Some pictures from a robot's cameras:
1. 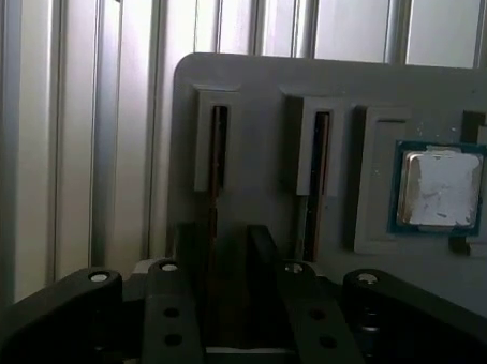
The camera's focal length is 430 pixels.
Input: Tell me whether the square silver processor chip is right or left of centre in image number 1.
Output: right
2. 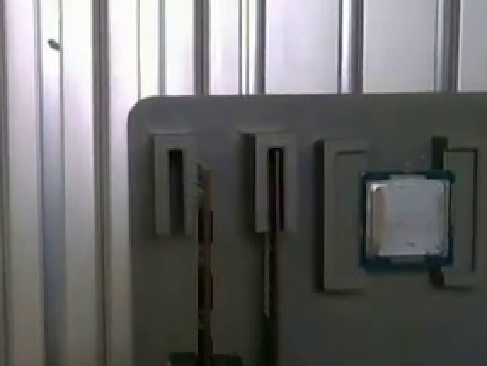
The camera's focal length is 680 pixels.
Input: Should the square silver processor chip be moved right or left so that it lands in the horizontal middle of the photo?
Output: left
